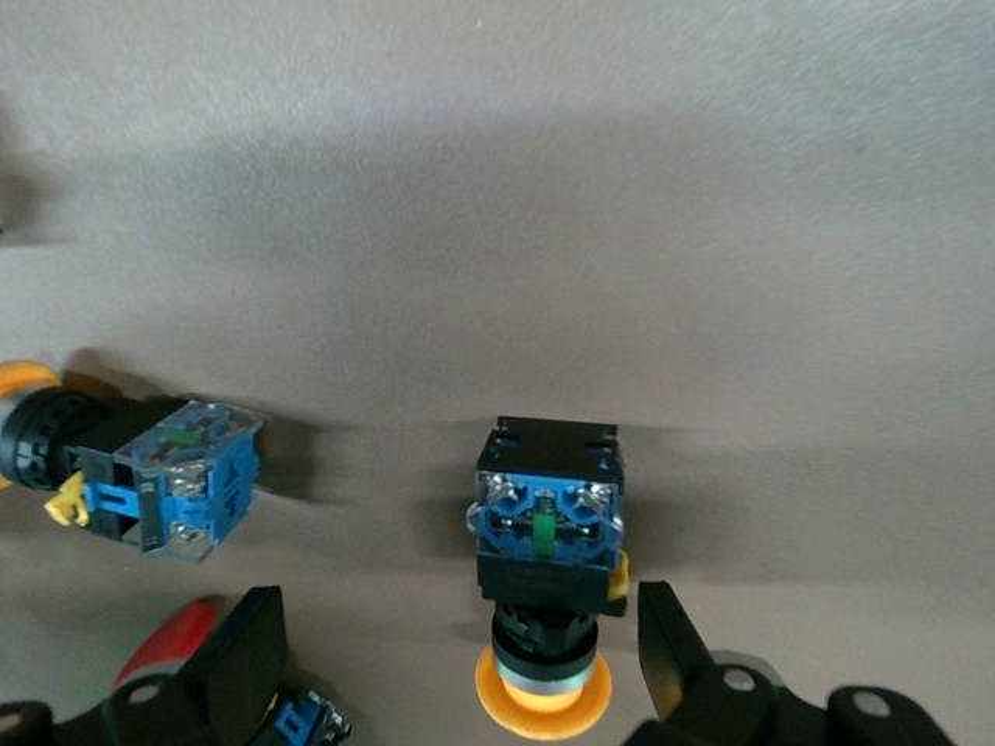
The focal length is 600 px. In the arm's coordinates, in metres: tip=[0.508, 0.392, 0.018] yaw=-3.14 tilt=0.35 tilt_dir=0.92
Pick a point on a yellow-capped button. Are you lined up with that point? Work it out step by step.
Yellow-capped button: at (544, 577)
Spot straight below the gripper: (479, 546)
Gap right in the image ≈ 0.024 m
Gap up in the image ≈ 0.016 m (measured parallel to the ground, though from here the point appears below the landing spot)
Image right, in the arm's axes = (cos(yaw), sin(yaw)) = (cos(-3.14), sin(-3.14)) = (-1.000, -0.002)
Image up, in the arm's axes = (-sin(yaw), cos(yaw)) = (0.002, -1.000)
Move = gap right × image right + gap up × image up = 0.024 × (-1.000, -0.002) + 0.016 × (0.002, -1.000) = (-0.024, -0.016) m
Goal = tip + move = (0.508, 0.392) + (-0.024, -0.016) = (0.484, 0.376) m
Length of the move = √((-0.024)² + (-0.016)²) = 0.029 m
Lined up (within 0.02 m)? 0.029 ≥ 0.02, so no
